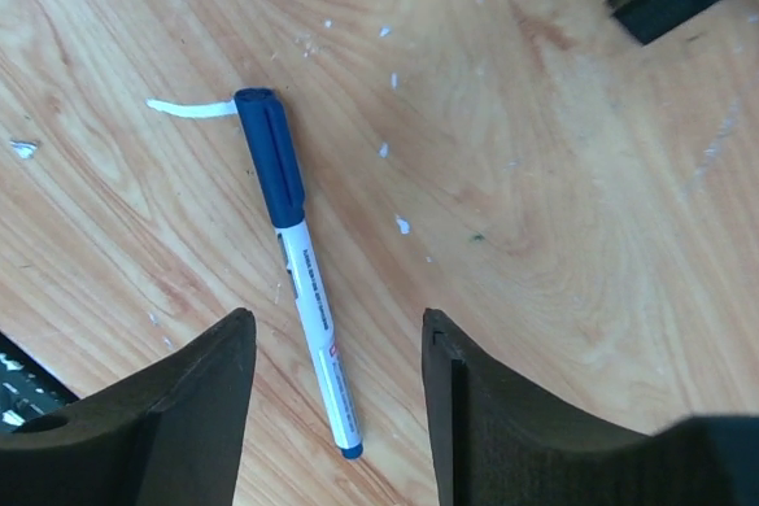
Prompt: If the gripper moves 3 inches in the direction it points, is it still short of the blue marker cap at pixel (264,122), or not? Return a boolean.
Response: False

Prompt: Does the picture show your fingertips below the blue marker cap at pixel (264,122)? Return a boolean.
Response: True

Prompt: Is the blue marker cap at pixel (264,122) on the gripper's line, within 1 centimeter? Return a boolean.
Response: False

